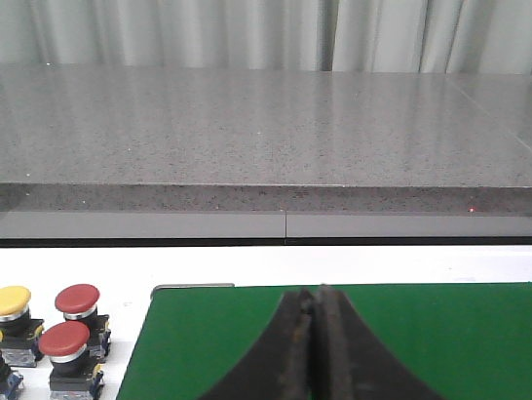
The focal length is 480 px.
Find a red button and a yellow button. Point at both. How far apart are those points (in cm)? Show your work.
Red button: pixel (76, 298), depth ~ 44.4 cm
Yellow button: pixel (14, 297), depth ~ 44.1 cm
Gap in the image plane ~ 5.6 cm
Depth gap = 44.4 - 44.1 = 0.3 cm
Straight-line distance = sqrt(gap in the image plane**2 + depth gap**2) = sqrt(5.6**2 + 0.3**2) = 5.6 cm
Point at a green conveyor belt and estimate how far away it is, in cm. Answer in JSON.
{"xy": [494, 345], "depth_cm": 41.0}
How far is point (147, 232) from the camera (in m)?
0.647
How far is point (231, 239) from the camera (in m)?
0.663
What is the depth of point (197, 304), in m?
0.446
